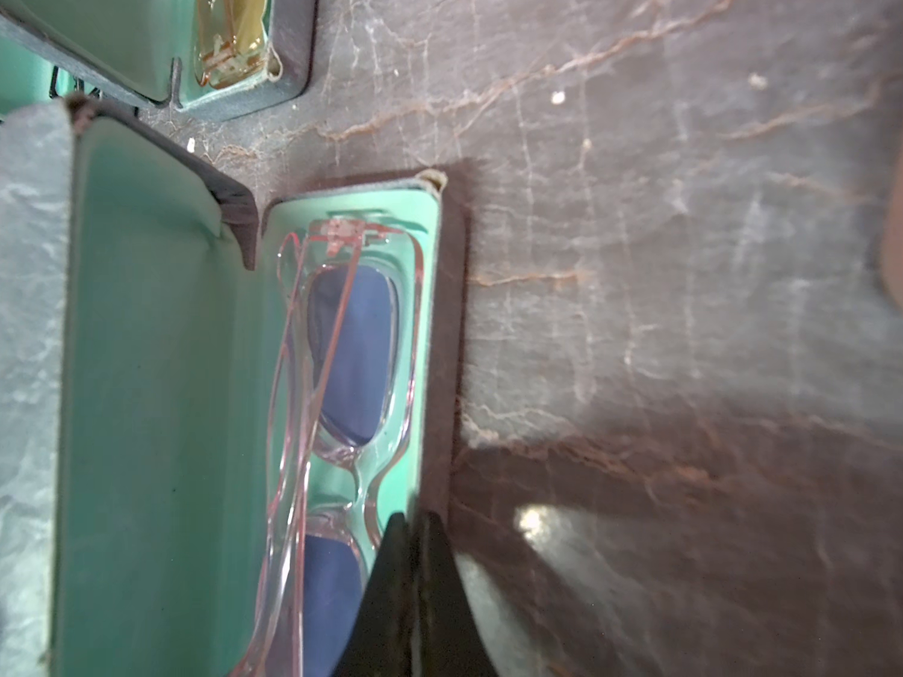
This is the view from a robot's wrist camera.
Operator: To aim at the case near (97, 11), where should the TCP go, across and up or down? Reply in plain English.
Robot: 11.1 centimetres left and 11.2 centimetres up to line up with the case near (97, 11).
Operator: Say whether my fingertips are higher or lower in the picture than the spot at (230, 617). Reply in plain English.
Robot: In the picture, the fingertips appear higher than the spot at (230, 617).
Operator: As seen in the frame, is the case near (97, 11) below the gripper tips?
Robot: No.
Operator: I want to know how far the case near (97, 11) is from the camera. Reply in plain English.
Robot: Depth: 14.0 centimetres.
